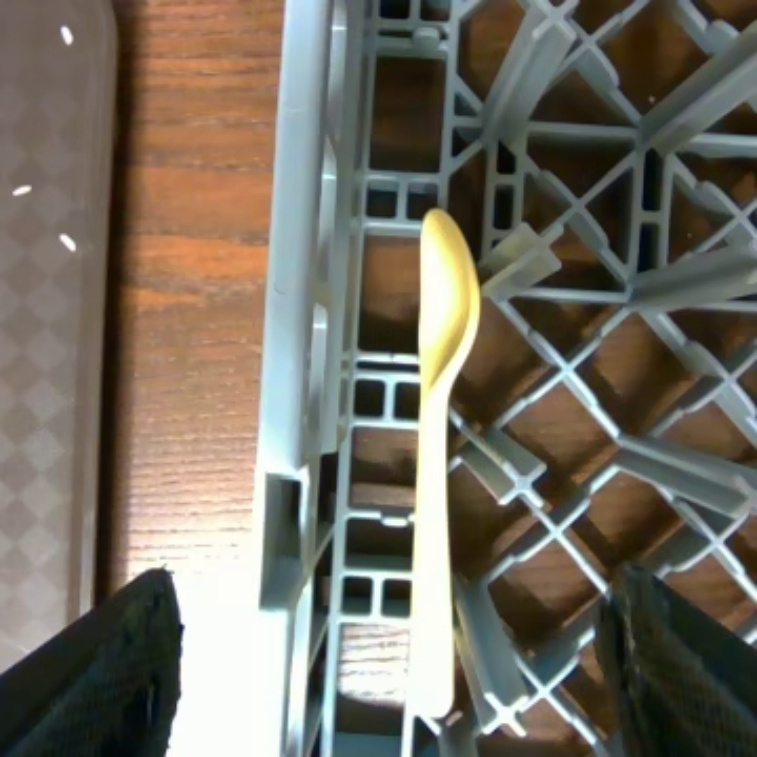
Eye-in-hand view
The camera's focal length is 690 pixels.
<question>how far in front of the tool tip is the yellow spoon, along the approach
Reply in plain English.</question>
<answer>The fingertips would come level with the yellow spoon after a forward move of 2.9 inches.</answer>
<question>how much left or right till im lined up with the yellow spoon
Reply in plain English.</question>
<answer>The lateral shift required before the jaws line up with the yellow spoon is 0.6 inches right.</answer>
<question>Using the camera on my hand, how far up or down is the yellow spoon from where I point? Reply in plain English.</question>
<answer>In the gripper frame, the vertical correction needed to align with the yellow spoon is 1.0 inches up.</answer>
